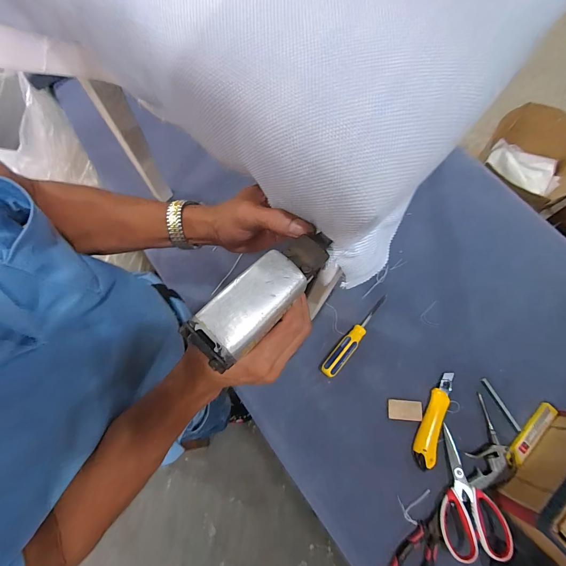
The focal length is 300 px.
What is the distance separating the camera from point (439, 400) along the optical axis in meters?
0.560

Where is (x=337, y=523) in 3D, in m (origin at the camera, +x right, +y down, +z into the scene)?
(0.101, 0.445, 0.559)

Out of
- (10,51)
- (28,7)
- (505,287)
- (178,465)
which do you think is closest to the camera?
(28,7)

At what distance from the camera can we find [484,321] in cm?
62.1

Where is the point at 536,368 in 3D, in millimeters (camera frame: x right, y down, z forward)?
(492, 166, 587)

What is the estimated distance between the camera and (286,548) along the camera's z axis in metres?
1.128

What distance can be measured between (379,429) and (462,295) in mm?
325

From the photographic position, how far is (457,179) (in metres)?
0.689

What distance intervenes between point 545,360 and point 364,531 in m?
0.475

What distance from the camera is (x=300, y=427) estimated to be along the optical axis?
0.628 meters

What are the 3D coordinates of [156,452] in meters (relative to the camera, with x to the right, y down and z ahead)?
(-0.123, 0.164, 0.293)

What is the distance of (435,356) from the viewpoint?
58.8 centimetres

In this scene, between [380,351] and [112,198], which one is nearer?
[112,198]

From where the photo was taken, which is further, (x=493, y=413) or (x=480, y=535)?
(x=493, y=413)

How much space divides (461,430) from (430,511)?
0.486ft

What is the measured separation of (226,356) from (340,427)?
0.502 m

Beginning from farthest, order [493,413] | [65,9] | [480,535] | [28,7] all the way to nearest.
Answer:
1. [493,413]
2. [480,535]
3. [28,7]
4. [65,9]

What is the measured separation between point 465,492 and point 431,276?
0.393 metres

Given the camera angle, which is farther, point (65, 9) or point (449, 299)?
point (449, 299)

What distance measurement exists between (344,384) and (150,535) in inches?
42.72

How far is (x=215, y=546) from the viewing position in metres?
1.158

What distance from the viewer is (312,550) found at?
1106mm

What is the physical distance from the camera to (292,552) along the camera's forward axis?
1115mm
